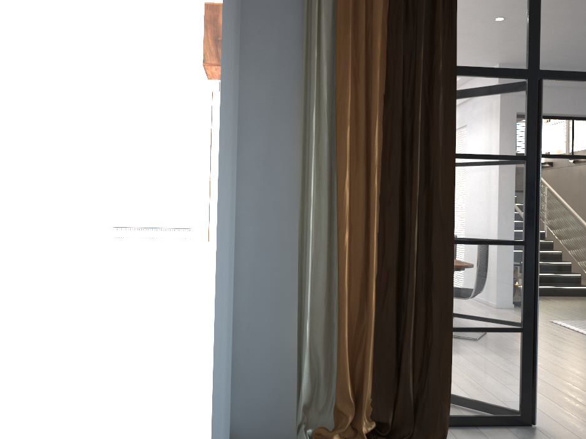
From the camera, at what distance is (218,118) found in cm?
535

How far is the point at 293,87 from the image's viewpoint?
9.93ft

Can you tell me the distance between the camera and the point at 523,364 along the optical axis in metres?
3.36

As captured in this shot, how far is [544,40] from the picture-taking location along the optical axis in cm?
335

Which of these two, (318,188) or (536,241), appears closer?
(318,188)

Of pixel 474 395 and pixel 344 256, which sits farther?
pixel 474 395

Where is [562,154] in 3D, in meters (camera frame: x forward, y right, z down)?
(7.88, 3.83, -0.92)

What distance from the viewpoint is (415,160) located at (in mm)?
2924

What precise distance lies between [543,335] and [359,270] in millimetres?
3903

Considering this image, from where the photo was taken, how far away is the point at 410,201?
3.01 meters

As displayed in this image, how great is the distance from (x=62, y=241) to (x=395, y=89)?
721 inches

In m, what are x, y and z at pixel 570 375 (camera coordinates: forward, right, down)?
(4.46, 2.21, 1.25)

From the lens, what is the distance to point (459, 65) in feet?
10.8

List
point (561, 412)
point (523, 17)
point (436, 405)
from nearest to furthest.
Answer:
point (436, 405), point (523, 17), point (561, 412)

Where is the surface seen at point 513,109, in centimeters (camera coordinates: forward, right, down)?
(334, 133, -66)

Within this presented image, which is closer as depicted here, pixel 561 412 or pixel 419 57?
pixel 419 57

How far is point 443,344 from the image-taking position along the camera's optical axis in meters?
2.88

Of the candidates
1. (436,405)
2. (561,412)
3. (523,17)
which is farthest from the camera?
(561,412)

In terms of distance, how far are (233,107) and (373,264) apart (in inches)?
44.0

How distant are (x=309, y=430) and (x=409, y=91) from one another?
73.3 inches

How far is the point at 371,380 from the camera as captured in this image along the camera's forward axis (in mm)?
2966

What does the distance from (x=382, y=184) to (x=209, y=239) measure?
2716 mm

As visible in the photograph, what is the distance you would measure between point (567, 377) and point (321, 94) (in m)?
3.12
